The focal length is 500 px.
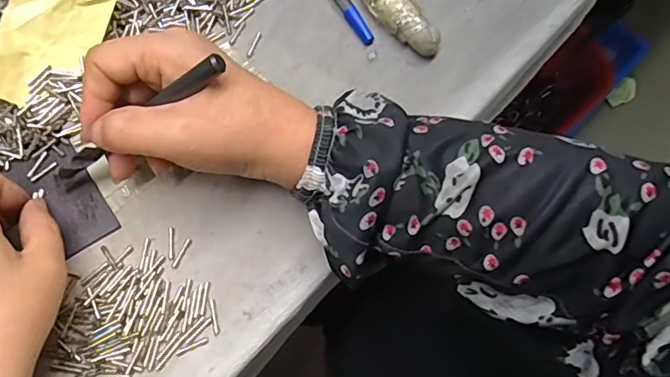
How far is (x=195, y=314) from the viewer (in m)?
0.256

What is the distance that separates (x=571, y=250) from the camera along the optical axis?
23.5 centimetres

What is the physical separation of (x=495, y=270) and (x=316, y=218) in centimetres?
8.6

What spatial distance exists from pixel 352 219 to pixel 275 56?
0.127 m

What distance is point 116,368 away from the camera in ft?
0.805

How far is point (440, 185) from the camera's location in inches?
9.16

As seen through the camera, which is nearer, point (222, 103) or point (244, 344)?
point (222, 103)

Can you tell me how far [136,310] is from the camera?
25.3 centimetres

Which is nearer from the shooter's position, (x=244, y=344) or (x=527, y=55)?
(x=244, y=344)

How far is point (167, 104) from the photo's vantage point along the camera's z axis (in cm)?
21.4

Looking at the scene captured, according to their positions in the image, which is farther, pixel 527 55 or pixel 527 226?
pixel 527 55

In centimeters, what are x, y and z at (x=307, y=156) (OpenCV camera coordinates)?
(-1.3, -1.5, 23.0)

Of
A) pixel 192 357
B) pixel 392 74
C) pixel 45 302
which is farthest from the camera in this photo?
pixel 392 74

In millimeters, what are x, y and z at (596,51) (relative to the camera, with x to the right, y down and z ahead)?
(453, -243, 961)

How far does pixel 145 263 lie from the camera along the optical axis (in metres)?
0.261

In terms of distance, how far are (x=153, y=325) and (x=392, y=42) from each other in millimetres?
210

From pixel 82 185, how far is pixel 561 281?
0.246 metres

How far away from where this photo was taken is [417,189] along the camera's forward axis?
0.768 feet

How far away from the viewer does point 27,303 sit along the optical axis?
0.206 m

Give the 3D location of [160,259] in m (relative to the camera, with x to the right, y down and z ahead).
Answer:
(-0.094, 0.038, 0.263)

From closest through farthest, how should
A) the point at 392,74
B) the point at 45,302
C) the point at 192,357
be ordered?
the point at 45,302 < the point at 192,357 < the point at 392,74

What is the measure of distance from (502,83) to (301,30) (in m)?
0.121

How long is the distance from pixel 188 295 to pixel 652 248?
21.0 cm
